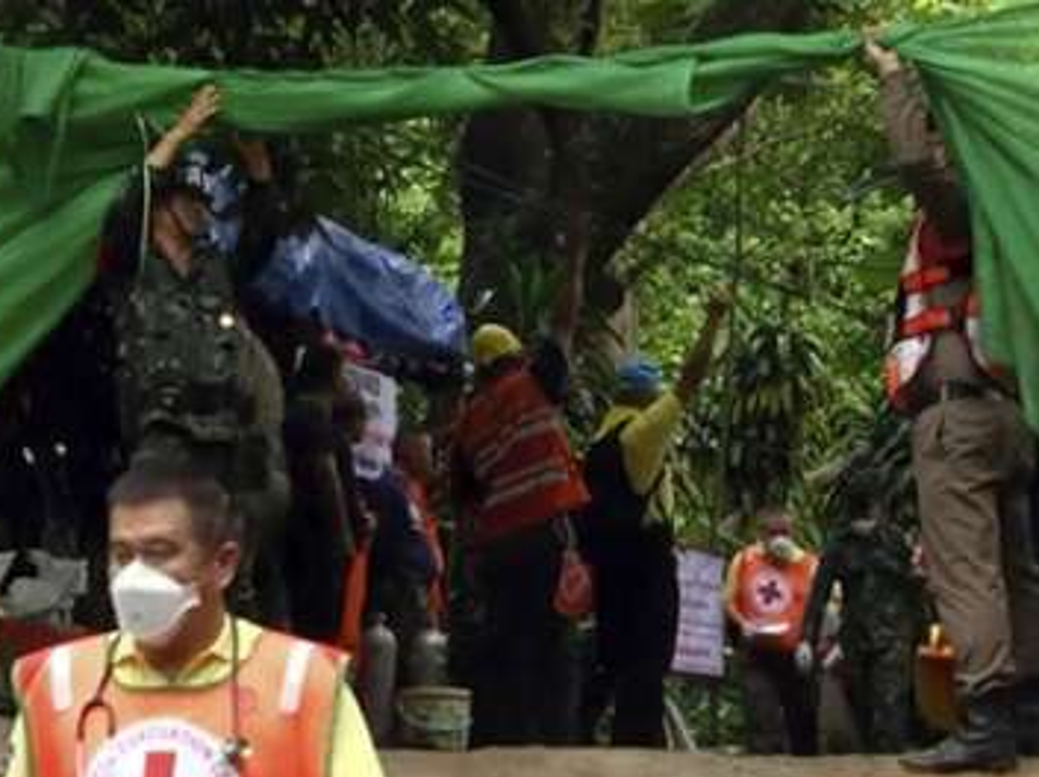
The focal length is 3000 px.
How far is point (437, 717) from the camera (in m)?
10.31
